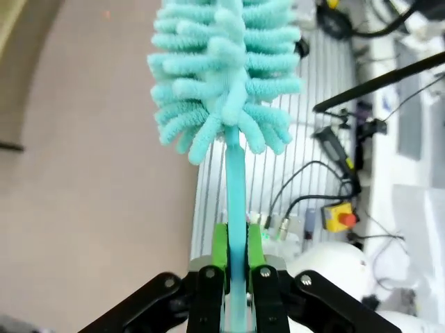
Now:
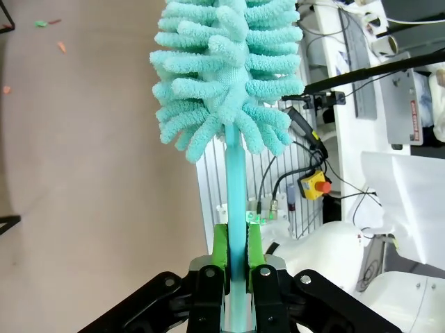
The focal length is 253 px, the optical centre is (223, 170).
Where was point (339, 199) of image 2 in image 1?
[363, 238]
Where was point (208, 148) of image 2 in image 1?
hidden
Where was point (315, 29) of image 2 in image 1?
[366, 55]
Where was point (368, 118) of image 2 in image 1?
[410, 157]
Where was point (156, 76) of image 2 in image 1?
hidden
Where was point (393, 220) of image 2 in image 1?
[418, 273]
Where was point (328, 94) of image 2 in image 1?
[369, 120]
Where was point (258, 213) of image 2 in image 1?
[265, 228]
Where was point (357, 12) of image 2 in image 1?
[415, 48]
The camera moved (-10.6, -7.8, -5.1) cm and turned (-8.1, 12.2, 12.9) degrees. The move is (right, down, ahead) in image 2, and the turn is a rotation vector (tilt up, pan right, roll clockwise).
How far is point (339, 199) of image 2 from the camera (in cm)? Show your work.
In image 1: (363, 238)
Lens distortion: too large to triangulate
Depth ≈ 82.7 cm
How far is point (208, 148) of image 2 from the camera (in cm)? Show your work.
In image 1: hidden, so can't triangulate
Depth ≈ 69.2 cm
